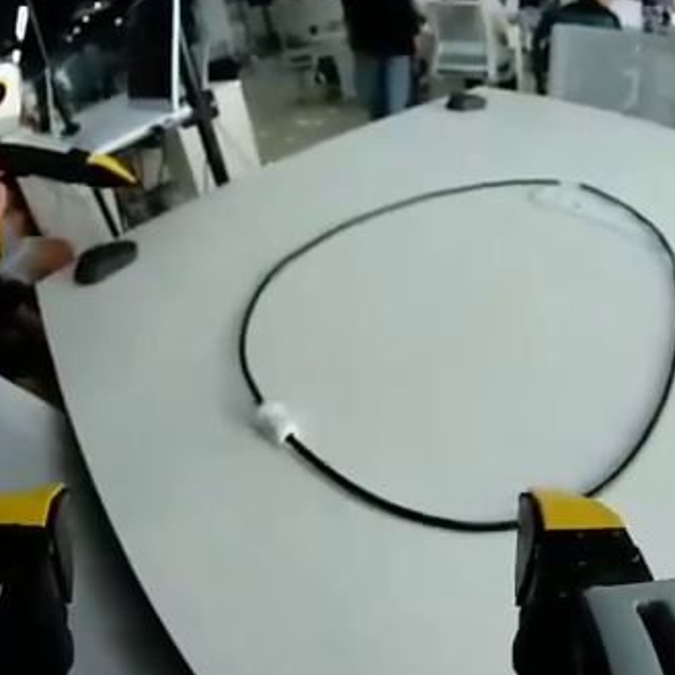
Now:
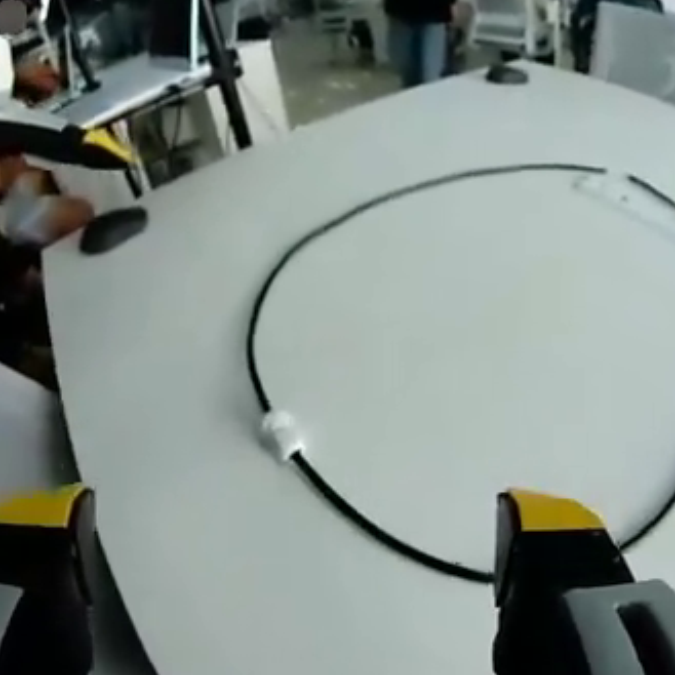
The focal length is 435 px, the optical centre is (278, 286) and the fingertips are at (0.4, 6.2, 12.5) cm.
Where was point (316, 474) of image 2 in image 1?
[310, 453]
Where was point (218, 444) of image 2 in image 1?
[217, 436]
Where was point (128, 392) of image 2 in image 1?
[132, 401]
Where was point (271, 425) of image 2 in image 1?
[266, 414]
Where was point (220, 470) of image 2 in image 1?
[221, 460]
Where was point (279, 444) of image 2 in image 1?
[273, 429]
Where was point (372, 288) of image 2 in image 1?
[349, 297]
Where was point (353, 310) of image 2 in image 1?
[333, 317]
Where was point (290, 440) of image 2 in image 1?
[283, 425]
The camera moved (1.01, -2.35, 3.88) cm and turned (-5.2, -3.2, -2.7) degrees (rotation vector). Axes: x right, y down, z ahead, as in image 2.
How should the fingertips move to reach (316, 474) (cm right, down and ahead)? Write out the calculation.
In image 1: (310, 453)
Lens distortion: small
With the camera's turn undone = (310, 453) rotated by (5.2, 3.2, 2.7) degrees = (326, 412)
Disparity in y = 412 - 474 = -62 px
Pixels from centre = 412 - 286 = 126 px
Depth = (focal length * move down - pixels from centre * move ahead) / disparity = (435 * (-2.35) - 126 * 3.88) / (-62) = (-1022.25 - 488.88) / (-62) = -1511.13 / (-62) = 24.4 cm
Right of the camera: about 2.3 cm
Down from the camera: about 11.3 cm
From the fingertips = (right, down, depth) - fingertips = (2.3, 11.3, 24.4) - (0.4, 6.2, 12.5) = (1.9, 5.1, 11.9) cm
Would closing now pinch that exact spot? no
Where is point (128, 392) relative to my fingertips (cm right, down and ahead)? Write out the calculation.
In image 1: (132, 401)
Lens distortion: small
With the camera's turn undone = (132, 401) rotated by (5.2, 3.2, 2.7) degrees = (157, 352)
Disparity in y = 352 - 392 = -40 px
Pixels from centre = 352 - 286 = 66 px
Depth = (focal length * move down - pixels from centre * move ahead) / disparity = (435 * (-2.35) - 66 * 3.88) / (-40) = (-1022.25 - 256.08) / (-40) = -1278.33 / (-40) = 32.0 cm
Right of the camera: about -11.8 cm
Down from the camera: about 8.3 cm
From the fingertips = (right, down, depth) - fingertips = (-11.8, 8.3, 32.0) - (0.4, 6.2, 12.5) = (-12.2, 2.1, 19.5) cm
Would closing now pinch that exact spot? no
